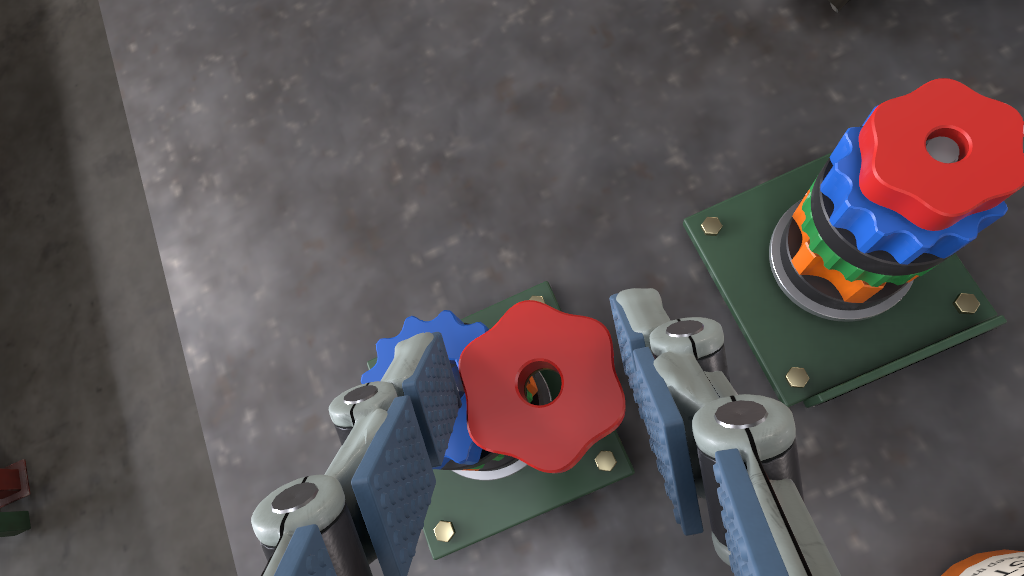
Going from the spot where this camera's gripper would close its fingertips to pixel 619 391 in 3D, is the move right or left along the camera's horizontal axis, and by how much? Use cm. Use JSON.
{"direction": "right", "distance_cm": 2.5}

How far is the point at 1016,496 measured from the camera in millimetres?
298

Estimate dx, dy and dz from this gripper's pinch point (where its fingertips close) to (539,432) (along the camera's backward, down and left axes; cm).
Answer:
(-1.4, 1.6, -0.2)

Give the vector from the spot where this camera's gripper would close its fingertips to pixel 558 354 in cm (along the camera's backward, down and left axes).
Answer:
(-1.9, -0.5, -0.8)

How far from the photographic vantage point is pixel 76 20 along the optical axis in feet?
5.733

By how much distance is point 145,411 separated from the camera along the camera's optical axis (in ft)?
4.587

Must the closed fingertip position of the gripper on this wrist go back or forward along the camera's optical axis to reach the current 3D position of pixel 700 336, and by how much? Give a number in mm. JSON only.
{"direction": "back", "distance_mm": 29}

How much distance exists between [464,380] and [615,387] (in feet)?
0.142

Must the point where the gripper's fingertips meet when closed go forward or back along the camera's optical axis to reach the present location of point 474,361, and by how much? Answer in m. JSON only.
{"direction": "forward", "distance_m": 0.023}

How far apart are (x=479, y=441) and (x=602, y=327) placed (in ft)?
0.156

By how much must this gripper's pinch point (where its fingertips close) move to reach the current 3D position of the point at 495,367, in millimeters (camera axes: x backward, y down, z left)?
(-21, -1, 10)

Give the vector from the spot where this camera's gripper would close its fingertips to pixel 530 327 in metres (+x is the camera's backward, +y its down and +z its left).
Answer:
(-0.023, -0.013, 0.000)

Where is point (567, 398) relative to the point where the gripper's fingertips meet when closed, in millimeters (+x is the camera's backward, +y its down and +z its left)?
(-15, 7, -10)

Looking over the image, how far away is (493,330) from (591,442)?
43mm

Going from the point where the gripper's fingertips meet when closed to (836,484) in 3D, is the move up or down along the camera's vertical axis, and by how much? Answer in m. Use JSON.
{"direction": "down", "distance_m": 0.069}

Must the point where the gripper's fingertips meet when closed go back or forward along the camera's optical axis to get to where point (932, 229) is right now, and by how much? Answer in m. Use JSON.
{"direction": "forward", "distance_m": 0.049}

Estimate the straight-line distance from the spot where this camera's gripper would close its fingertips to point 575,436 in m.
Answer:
0.024

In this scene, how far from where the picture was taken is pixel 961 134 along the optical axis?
0.214 metres

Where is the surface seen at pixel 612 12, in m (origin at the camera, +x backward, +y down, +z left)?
(-0.404, -0.171, -0.062)

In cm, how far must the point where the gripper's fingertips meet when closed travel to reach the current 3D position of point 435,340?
3.1
